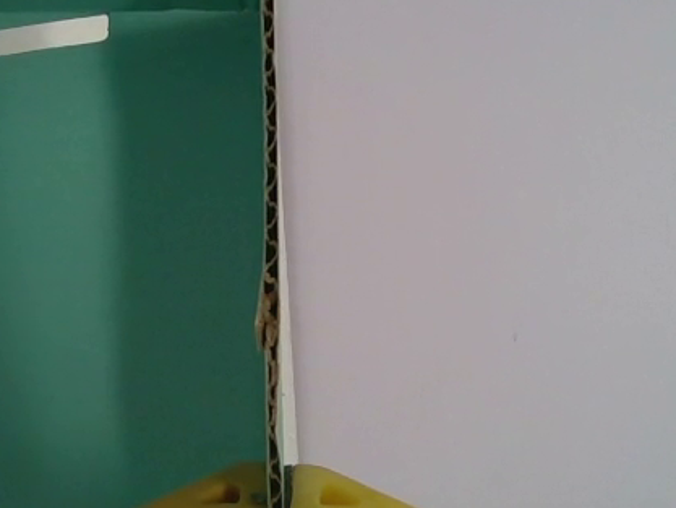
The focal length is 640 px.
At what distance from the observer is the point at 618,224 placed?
307 millimetres

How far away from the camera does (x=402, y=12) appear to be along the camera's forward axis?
36.8 centimetres

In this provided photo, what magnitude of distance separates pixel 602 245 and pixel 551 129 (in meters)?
0.065

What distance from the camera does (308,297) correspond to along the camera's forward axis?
389 millimetres

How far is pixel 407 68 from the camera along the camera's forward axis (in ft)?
1.203

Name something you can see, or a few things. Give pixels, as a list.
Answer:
- box [52,297]

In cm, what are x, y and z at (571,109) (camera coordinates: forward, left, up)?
(32.7, -11.5, 7.2)

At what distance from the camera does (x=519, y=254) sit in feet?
1.083

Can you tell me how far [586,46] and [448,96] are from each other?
7.1cm

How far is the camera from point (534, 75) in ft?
1.107

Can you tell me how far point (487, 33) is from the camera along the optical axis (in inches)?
13.77

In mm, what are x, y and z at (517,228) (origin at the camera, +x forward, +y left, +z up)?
(332, -91, 13)

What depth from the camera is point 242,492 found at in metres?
0.081
